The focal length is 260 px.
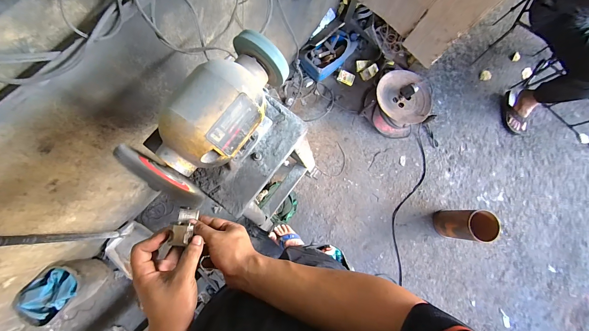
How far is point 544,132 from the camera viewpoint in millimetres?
1455

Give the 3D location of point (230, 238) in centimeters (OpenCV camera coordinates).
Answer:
(-9.4, 10.7, 37.8)

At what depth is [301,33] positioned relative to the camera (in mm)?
1287

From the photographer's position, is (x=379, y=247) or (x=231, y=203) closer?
(x=231, y=203)

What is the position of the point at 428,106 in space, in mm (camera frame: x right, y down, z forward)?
(661, -292, 1277)

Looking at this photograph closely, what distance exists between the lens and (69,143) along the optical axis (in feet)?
2.222

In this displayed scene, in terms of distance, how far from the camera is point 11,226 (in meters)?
0.711

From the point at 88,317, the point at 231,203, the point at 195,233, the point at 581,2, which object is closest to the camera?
the point at 195,233

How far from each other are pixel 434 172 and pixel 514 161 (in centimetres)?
46.7

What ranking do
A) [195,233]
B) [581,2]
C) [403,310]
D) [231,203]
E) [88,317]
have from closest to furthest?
[403,310] → [195,233] → [231,203] → [581,2] → [88,317]

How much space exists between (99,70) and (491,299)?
74.95 inches

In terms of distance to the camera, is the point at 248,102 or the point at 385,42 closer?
the point at 248,102

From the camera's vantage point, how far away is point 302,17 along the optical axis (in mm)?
1185

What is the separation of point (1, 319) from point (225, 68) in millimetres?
1382

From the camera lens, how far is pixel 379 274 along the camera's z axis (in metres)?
1.311

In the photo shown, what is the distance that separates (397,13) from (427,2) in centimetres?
14.9

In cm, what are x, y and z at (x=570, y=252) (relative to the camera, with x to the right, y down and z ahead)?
(150.3, 47.6, 140.7)

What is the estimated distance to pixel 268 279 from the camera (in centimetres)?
34.1

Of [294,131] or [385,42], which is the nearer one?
[294,131]

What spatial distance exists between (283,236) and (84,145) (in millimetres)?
859

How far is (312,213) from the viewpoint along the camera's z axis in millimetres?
1338

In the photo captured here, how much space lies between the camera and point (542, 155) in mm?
1436

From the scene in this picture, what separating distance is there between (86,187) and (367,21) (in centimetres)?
140.4
